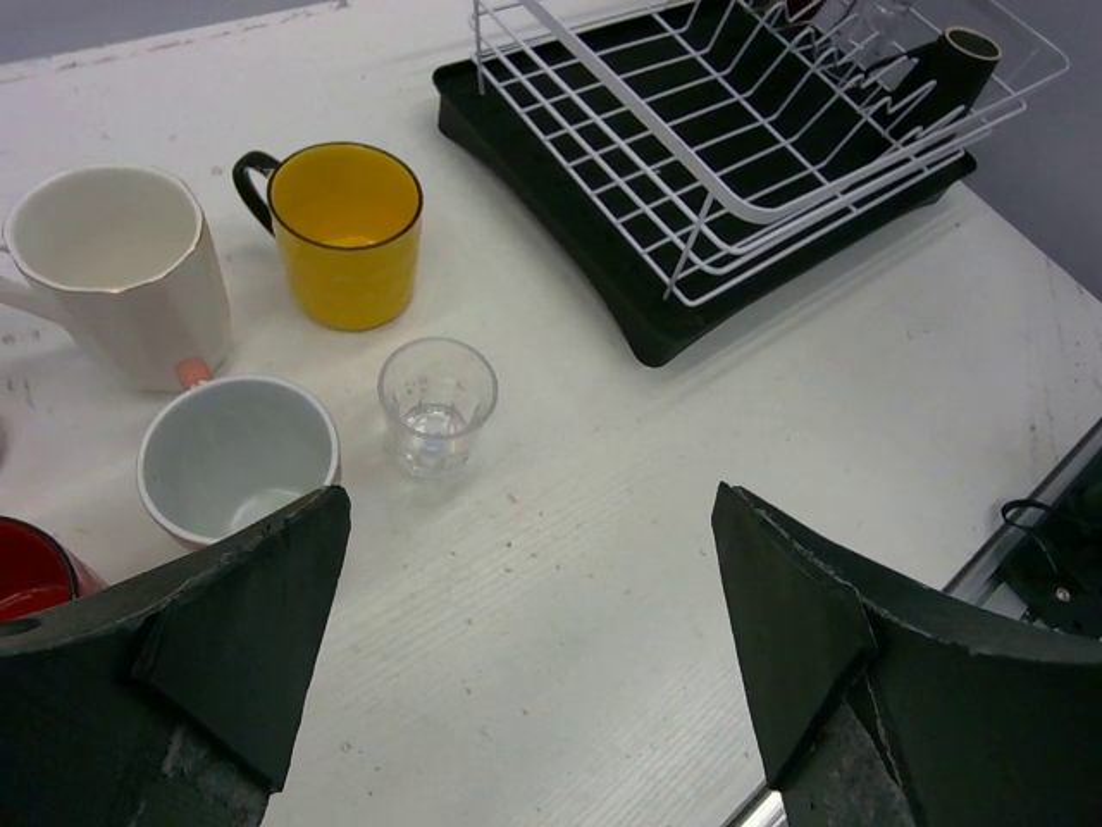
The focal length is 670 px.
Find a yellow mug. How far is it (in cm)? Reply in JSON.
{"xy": [341, 207], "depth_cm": 44.0}
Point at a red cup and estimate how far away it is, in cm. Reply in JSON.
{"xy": [43, 576], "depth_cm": 30.5}
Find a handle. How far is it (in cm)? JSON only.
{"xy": [253, 162], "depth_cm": 39.7}
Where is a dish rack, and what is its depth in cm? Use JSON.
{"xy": [720, 128], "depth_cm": 55.4}
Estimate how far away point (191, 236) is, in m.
0.338
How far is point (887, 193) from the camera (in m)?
0.559
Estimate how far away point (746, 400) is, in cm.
48.7
